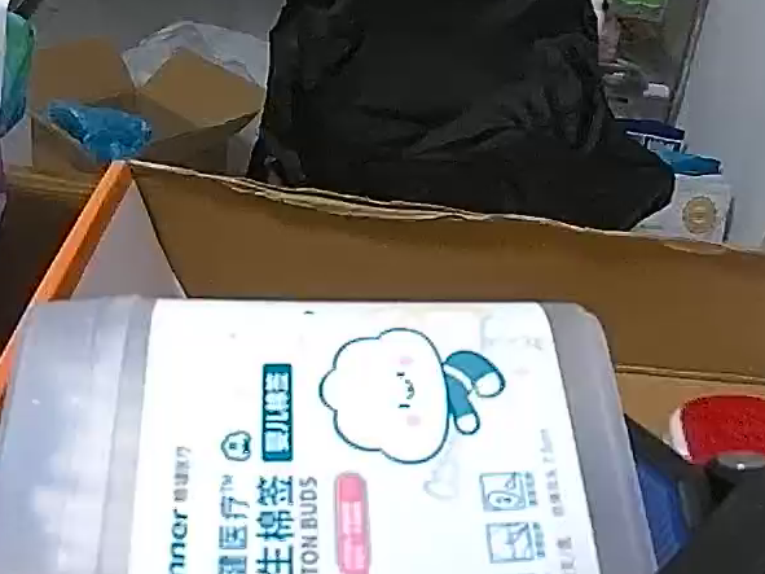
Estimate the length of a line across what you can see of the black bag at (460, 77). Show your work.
Actual span: about 50.2 cm
Edge pixels: (269, 47), (608, 101)
Span in the image = sqrt((608 - 269)^2 + (101 - 47)^2) = 343 px
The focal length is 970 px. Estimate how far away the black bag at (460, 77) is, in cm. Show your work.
Depth = focal length * actual span / span in the image = 970 * 50.2 / 343 = 142.0 cm
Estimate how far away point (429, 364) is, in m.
0.11
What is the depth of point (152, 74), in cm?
209.2
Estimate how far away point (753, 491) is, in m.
0.09
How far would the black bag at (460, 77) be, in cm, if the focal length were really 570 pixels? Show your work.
Depth = focal length * actual span / span in the image = 570 * 50.2 / 343 = 83.4 cm
